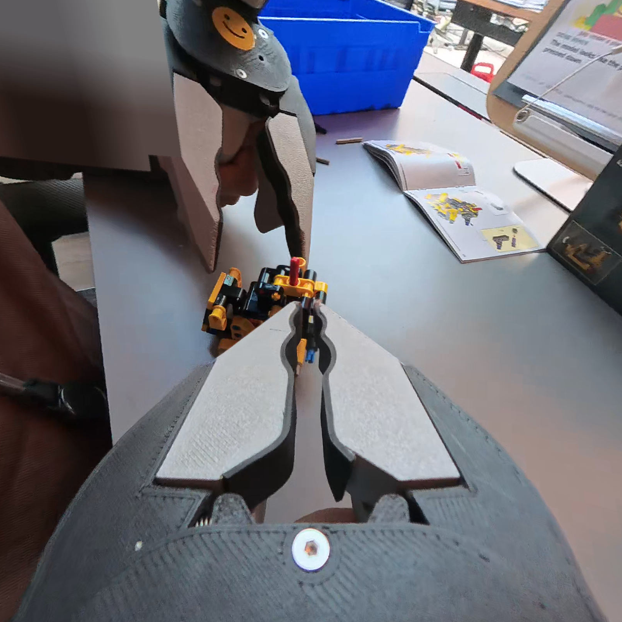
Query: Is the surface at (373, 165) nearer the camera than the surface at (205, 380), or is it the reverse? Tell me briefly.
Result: the surface at (205, 380)
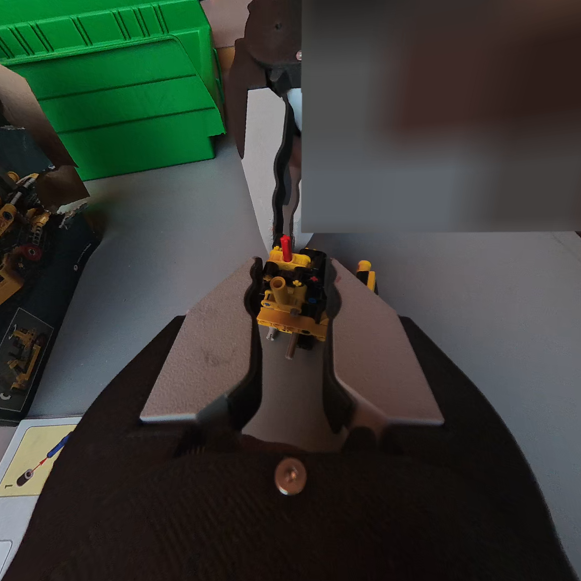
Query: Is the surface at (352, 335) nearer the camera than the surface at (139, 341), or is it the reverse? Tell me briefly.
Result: the surface at (352, 335)
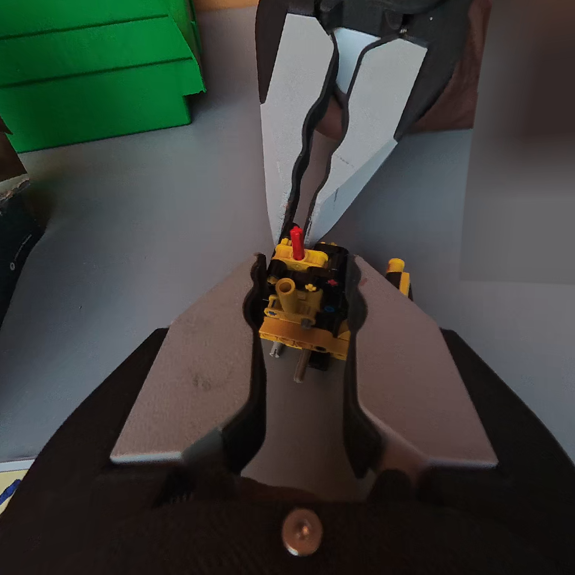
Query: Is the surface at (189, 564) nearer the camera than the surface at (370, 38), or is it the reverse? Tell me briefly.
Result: the surface at (189, 564)
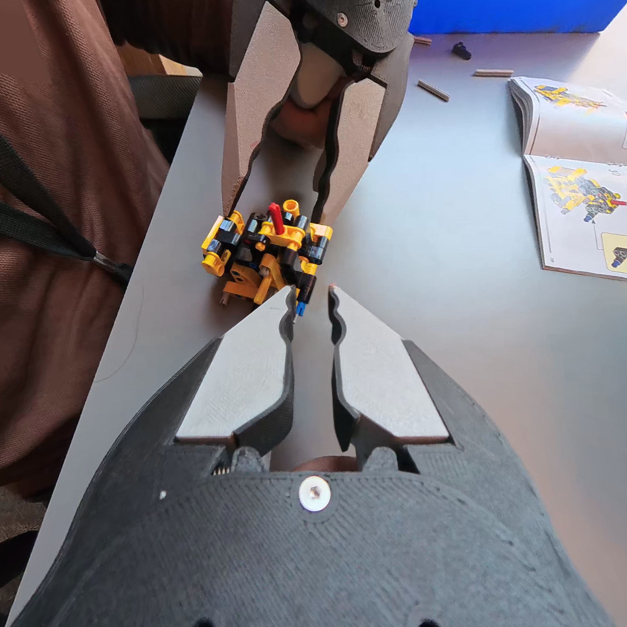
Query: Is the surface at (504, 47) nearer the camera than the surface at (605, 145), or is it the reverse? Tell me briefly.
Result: the surface at (605, 145)
